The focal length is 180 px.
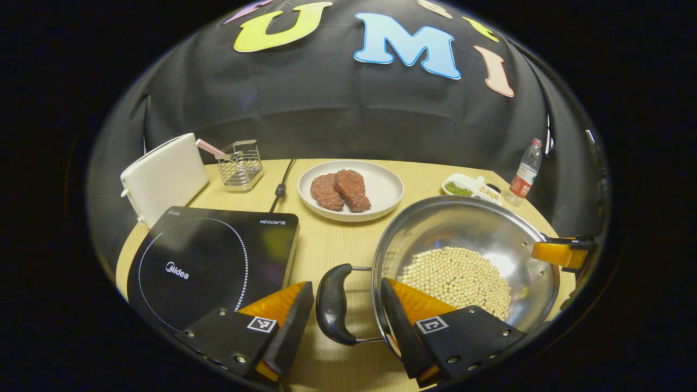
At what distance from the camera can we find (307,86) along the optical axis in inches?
16.13

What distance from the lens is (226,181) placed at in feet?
1.194

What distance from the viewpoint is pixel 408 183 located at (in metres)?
0.425

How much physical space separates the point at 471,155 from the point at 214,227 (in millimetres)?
810

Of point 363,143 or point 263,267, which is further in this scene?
point 363,143

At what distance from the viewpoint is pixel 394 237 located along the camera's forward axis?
0.182 metres

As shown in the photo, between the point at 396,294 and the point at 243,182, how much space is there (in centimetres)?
40.4

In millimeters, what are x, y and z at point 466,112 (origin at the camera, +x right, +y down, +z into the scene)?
(429, -361, 446)

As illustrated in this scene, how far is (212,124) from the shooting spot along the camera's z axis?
424 millimetres

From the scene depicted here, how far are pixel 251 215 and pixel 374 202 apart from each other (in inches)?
9.37

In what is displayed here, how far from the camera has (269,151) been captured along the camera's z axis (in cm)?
54.0

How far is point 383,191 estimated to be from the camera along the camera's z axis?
38.6 centimetres

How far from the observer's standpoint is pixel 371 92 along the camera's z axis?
1.429 feet

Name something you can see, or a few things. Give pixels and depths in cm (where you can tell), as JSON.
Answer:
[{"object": "wire basket", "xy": [239, 163]}, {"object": "white toaster", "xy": [160, 177]}, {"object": "power cable", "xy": [281, 187]}, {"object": "steel pot", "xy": [463, 226], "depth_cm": 23.4}, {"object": "black induction cooktop", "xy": [207, 267]}]

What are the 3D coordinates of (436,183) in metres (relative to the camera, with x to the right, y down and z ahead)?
(0.242, -0.050, 0.431)

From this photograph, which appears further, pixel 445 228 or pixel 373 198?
pixel 373 198

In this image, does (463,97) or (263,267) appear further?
(463,97)

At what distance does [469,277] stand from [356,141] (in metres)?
0.518
